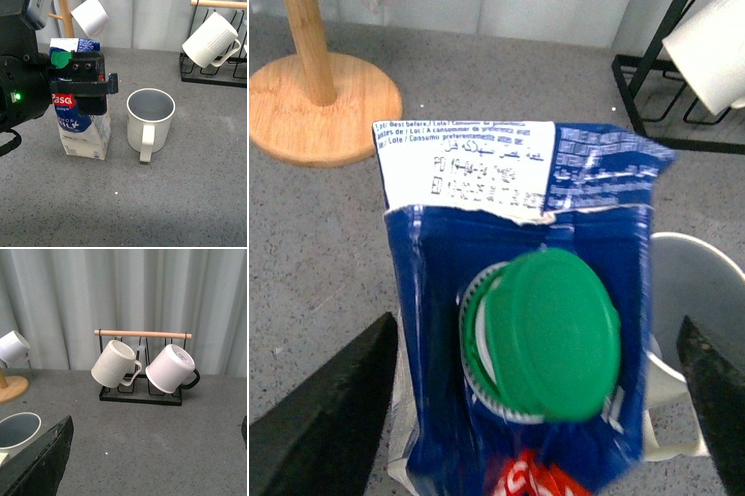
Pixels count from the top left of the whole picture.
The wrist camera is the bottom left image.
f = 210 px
end effector approach offset of the cup @ column 13, row 431 ... 0.197 metres
the cup @ column 13, row 431 left/right from fingers ... Left: 0.237 metres
Image up/down needed from the tool axis for the cup @ column 13, row 431 ... Down
